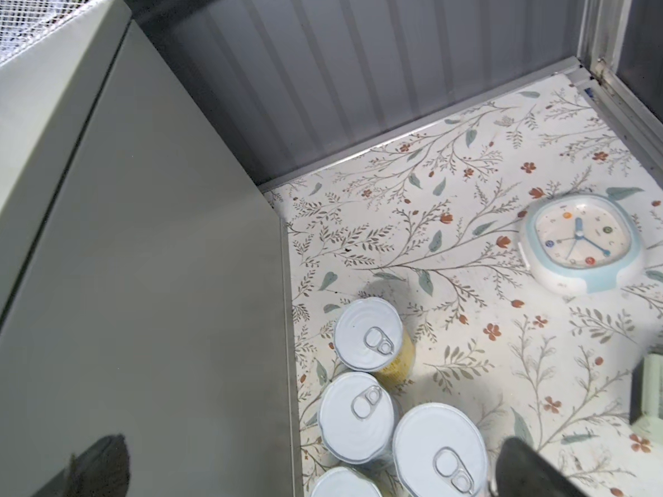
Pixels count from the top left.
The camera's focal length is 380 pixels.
<question>is the gripper right of the clock
Reply YES or NO.</question>
<answer>NO</answer>
<question>What's the along-axis gap between the gripper tips and the clock?</question>
<answer>~10.7 inches</answer>
